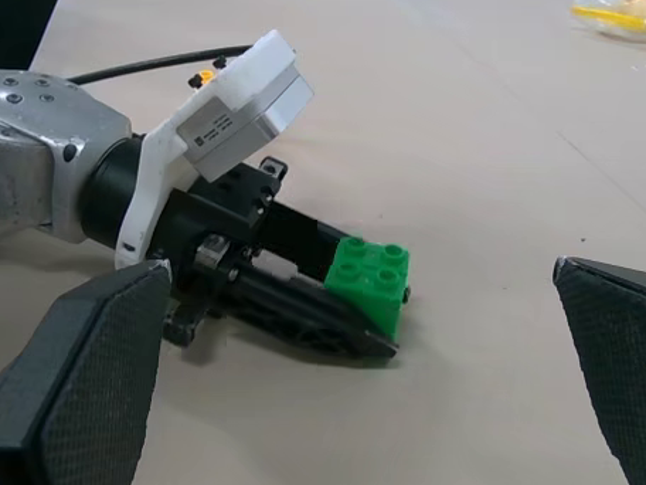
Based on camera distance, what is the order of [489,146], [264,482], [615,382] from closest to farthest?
[615,382], [264,482], [489,146]

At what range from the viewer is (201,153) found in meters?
0.189

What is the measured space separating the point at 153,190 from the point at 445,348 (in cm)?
13.5

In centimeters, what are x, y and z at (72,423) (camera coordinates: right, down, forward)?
(-2.8, 2.0, 6.3)

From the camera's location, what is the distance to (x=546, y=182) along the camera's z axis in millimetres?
355

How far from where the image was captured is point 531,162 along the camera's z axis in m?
0.375

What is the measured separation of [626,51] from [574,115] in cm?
19.7

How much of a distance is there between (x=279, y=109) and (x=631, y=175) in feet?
0.936

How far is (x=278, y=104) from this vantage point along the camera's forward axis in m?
0.184

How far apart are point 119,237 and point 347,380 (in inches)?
4.06

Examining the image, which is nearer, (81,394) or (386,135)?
(81,394)

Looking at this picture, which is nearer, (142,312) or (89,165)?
(142,312)

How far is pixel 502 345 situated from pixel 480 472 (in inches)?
2.45

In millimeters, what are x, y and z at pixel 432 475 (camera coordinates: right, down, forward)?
(37, 79, 193)

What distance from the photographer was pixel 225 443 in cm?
19.7

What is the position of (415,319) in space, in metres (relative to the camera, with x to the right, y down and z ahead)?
(0.041, 0.034, 0.250)

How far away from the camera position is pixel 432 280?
270mm

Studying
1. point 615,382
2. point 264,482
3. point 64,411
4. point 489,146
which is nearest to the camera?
point 64,411

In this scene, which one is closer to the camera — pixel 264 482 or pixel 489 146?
pixel 264 482

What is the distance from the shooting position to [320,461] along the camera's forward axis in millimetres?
194

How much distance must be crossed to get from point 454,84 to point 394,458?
0.360 m

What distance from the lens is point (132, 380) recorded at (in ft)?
0.267

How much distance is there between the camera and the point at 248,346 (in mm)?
233
